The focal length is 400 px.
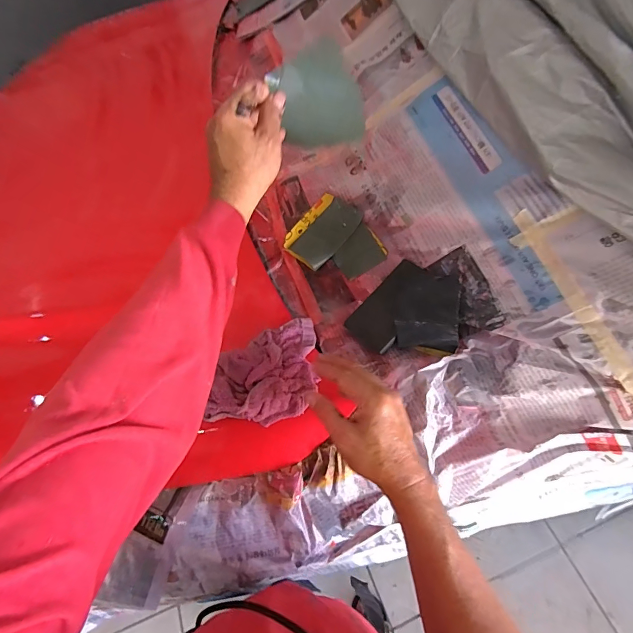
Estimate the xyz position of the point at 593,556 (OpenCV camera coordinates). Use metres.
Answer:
(0.850, 0.738, 1.219)

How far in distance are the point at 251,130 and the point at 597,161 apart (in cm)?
35.5

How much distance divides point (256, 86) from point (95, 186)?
0.586m

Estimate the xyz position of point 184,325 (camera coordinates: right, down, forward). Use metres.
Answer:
(-0.118, 0.008, 0.354)

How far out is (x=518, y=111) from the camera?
45.1cm

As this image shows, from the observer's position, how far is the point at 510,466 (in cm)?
48.0

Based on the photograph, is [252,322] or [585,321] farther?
[252,322]

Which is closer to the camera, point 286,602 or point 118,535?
point 118,535

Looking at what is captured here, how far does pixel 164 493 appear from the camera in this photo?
0.519 metres

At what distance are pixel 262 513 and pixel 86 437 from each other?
0.315m

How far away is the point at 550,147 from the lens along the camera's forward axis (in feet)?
1.407

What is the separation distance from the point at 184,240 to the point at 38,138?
2.374 feet

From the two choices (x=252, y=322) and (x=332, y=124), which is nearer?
(x=332, y=124)

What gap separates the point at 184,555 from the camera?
52.0 cm

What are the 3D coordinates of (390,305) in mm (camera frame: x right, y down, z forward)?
(95, -15, 515)

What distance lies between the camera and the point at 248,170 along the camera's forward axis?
393 mm

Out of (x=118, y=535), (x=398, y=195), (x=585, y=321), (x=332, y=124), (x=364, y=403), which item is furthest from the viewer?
(x=398, y=195)

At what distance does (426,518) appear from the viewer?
0.359 m

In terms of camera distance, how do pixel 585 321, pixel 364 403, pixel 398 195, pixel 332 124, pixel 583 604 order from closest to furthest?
1. pixel 364 403
2. pixel 585 321
3. pixel 332 124
4. pixel 398 195
5. pixel 583 604

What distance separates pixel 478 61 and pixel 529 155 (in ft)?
0.494

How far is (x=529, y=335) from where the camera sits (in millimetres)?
450

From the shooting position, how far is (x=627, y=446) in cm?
43.6

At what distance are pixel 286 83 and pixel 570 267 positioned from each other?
0.370 meters
